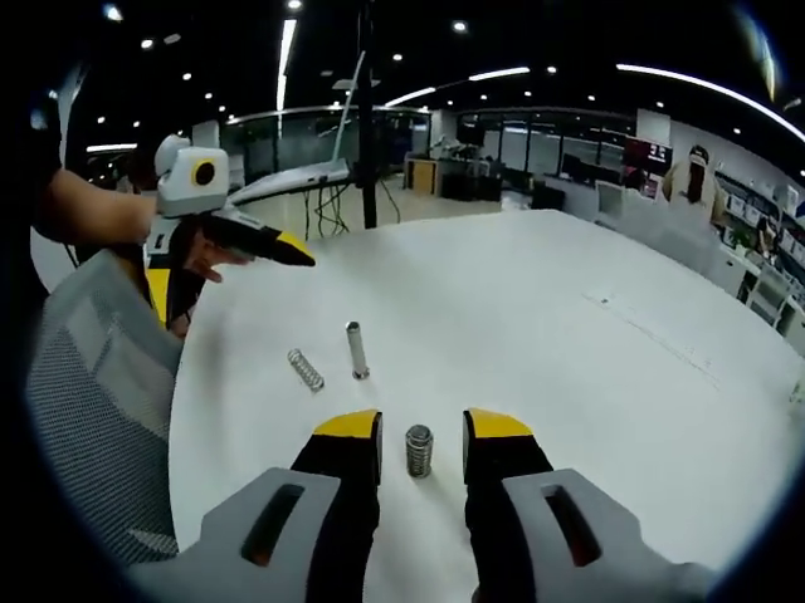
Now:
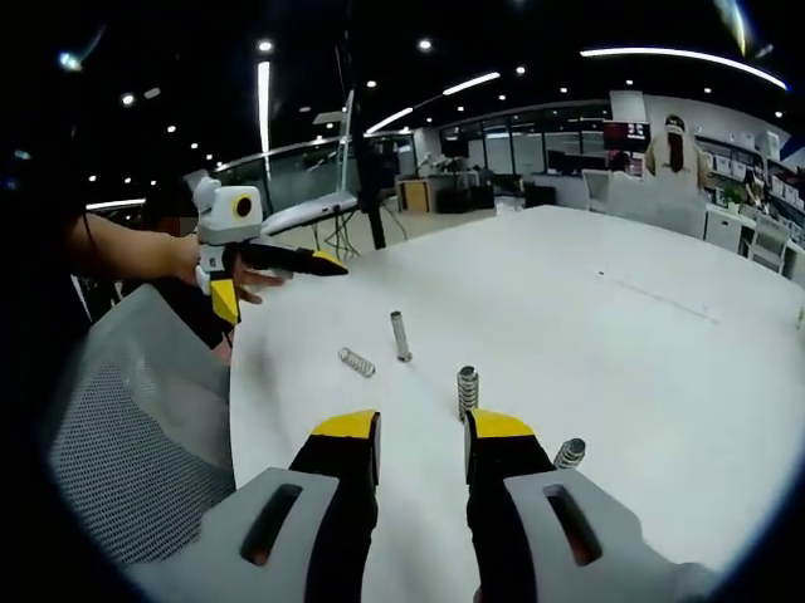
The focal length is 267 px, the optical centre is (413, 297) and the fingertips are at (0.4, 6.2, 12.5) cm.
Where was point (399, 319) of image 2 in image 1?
[357, 332]
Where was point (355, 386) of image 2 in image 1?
[302, 398]
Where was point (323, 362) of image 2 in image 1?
[274, 363]
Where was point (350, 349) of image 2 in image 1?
[302, 353]
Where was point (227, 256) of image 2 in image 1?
[180, 232]
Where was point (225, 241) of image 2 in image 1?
[181, 213]
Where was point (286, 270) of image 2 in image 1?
[247, 252]
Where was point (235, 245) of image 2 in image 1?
[194, 217]
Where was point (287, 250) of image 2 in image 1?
[251, 228]
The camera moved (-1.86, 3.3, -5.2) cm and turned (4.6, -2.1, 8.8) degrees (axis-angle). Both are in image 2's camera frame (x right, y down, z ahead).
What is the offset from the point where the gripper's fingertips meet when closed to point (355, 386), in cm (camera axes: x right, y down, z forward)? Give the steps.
Match in image 1: (302, 398)
Lens distortion: too large to triangulate
Depth by eye ~ 26.1 cm
Right of the camera ~ -6.0 cm
Down from the camera ~ 9.2 cm
Offset = (right, down, depth) - fingertips = (-6.0, 9.2, 26.1) - (0.4, 6.2, 12.5) = (-6.4, 3.0, 13.6) cm
Would closing now pinch that exact spot? no
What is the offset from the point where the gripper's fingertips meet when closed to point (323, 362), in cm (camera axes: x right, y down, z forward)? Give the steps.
Match in image 1: (274, 363)
Lens distortion: too large to triangulate
Depth by eye ~ 30.2 cm
Right of the camera ~ -10.8 cm
Down from the camera ~ 7.9 cm
Offset = (right, down, depth) - fingertips = (-10.8, 7.9, 30.2) - (0.4, 6.2, 12.5) = (-11.2, 1.7, 17.7) cm
Would closing now pinch that exact spot? no
